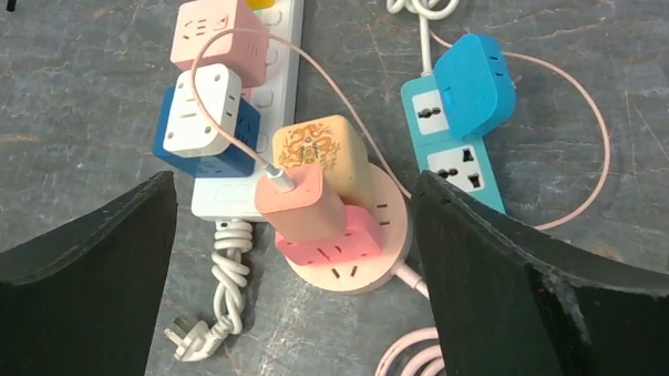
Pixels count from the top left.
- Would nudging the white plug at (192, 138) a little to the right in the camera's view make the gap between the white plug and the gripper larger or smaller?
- smaller
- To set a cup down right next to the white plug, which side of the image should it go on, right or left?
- left
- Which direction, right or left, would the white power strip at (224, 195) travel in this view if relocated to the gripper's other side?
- right
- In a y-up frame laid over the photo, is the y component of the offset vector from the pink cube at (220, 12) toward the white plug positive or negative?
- negative
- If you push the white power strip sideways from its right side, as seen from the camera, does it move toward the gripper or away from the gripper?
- away from the gripper
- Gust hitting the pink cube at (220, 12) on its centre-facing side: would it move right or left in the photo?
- left
